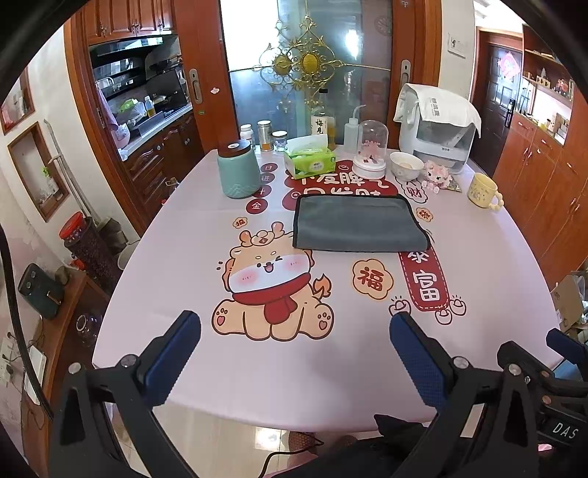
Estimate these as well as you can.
<question>which of the table at pixel (176, 235) and the white bowl at pixel (406, 166) does the camera see from farther away</question>
<answer>The white bowl.</answer>
<question>Measure the straight-line distance from pixel (209, 321) to the green tissue box at pixel (311, 161).</question>
<answer>0.49 m.</answer>
<question>please estimate depth for the grey towel at pixel (358, 227)</question>
<answer>0.48 m.</answer>
<question>Between the green tissue box at pixel (311, 161) and pixel (362, 107), which is further from where the shot was taken?</question>
<answer>Pixel (362, 107).</answer>
<question>Say which is nearer to the lens: pixel (448, 248) or the teal jar at pixel (237, 173).</question>
<answer>Pixel (448, 248).</answer>
